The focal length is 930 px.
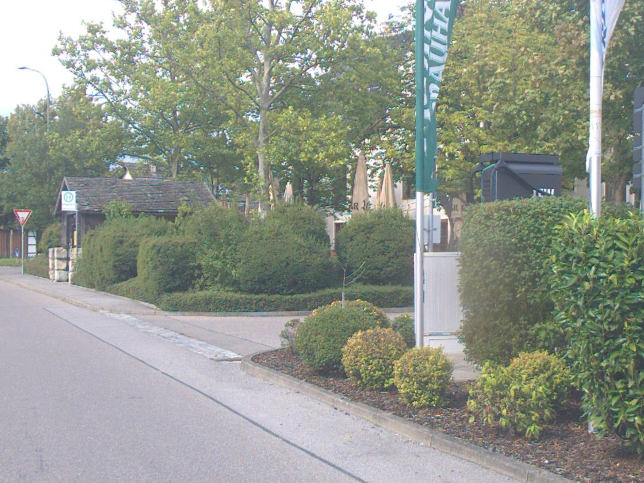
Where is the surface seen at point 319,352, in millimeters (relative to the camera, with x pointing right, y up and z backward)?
(-22, -1162, -10217)

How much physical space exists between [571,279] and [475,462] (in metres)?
1.54

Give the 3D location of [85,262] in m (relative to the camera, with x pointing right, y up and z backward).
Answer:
(-7.56, -0.65, -30.14)

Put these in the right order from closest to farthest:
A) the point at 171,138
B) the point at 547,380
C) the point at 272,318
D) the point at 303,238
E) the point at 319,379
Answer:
the point at 547,380 < the point at 319,379 < the point at 272,318 < the point at 303,238 < the point at 171,138

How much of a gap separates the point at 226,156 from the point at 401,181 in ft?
26.7

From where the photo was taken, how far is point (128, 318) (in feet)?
69.0

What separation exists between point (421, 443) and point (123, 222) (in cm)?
2291

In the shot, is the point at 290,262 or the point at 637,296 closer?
the point at 637,296

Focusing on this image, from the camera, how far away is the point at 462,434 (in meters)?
7.26

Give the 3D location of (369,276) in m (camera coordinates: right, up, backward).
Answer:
(1.12, -0.79, -21.83)

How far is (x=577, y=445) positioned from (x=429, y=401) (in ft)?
6.14

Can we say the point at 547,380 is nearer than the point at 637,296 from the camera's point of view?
No

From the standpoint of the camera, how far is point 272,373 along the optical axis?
35.9 ft

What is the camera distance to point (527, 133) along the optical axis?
616 inches

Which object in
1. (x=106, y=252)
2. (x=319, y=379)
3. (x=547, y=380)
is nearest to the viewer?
(x=547, y=380)

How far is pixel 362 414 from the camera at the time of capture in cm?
850

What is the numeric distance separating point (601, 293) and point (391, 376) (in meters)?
3.68

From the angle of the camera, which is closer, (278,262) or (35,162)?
(278,262)

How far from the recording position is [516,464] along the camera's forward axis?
6251mm

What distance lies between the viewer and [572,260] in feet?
19.5

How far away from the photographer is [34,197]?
4573cm

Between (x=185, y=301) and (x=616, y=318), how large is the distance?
16281 millimetres

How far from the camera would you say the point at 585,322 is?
5866 mm
